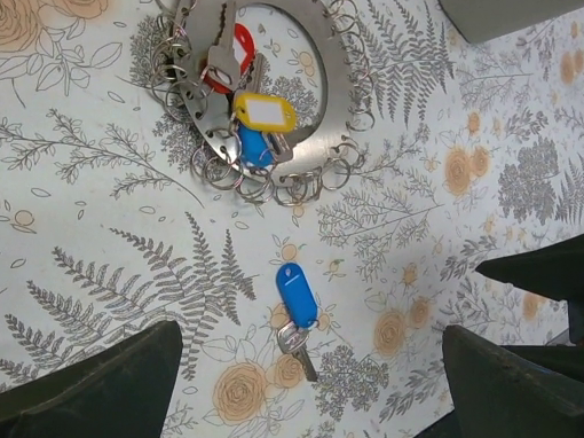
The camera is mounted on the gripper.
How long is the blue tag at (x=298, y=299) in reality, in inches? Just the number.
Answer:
1.9
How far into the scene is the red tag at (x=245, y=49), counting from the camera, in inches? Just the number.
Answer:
10.7
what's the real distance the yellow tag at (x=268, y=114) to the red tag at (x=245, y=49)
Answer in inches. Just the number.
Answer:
1.6
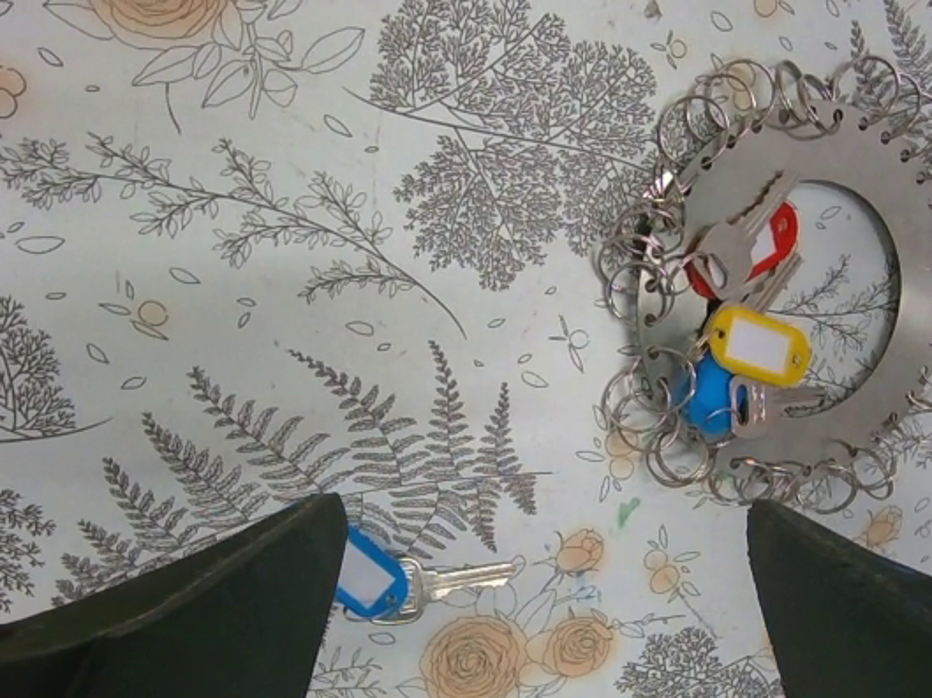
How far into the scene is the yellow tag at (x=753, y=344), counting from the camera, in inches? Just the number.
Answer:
9.7
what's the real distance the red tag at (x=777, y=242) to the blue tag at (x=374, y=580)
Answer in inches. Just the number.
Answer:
7.2
